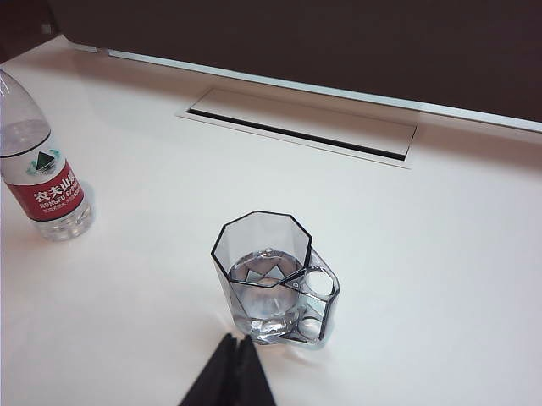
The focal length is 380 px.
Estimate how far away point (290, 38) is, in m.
0.631
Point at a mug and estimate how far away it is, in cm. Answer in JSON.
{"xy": [279, 287], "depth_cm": 28.7}
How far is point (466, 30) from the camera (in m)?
0.516
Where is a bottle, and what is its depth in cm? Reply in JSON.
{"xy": [38, 177], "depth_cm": 39.8}
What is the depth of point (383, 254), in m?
0.427
